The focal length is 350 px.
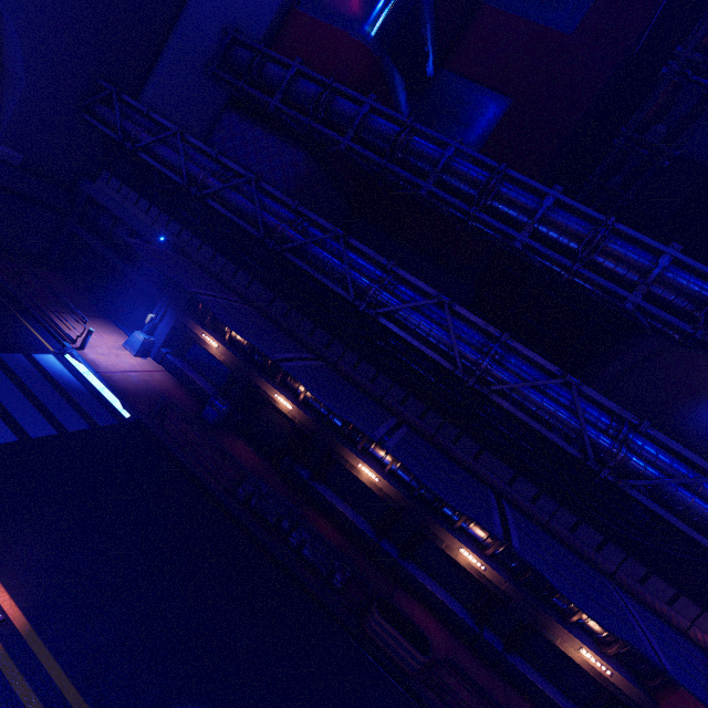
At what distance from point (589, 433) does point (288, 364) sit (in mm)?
10259

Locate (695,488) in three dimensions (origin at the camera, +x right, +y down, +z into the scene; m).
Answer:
(11.16, 4.40, 11.58)

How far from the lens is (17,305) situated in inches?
637

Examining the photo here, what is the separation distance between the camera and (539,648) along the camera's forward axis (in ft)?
45.5

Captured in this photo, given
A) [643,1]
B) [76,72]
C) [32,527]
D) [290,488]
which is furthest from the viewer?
[643,1]

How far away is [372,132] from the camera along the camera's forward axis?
17969 mm

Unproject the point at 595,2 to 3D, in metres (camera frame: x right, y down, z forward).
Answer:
(16.17, -23.50, 23.69)

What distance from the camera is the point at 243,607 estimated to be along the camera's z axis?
10.1 metres

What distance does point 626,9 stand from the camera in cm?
2316

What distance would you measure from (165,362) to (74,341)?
3923 millimetres

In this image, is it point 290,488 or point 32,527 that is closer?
point 32,527

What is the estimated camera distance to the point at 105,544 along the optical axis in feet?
30.6

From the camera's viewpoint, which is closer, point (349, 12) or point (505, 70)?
point (349, 12)

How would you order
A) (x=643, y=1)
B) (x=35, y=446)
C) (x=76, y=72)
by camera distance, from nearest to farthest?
(x=35, y=446) < (x=76, y=72) < (x=643, y=1)

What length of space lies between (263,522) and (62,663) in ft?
21.9

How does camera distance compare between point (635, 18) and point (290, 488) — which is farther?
point (635, 18)

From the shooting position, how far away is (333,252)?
50.8 ft

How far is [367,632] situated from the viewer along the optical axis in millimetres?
11438

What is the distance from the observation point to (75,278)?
838 inches

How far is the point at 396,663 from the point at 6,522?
456 inches

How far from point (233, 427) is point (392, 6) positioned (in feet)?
82.1

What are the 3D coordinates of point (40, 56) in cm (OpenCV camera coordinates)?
(-1467, -1390, 1656)

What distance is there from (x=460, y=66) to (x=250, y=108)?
1606 centimetres
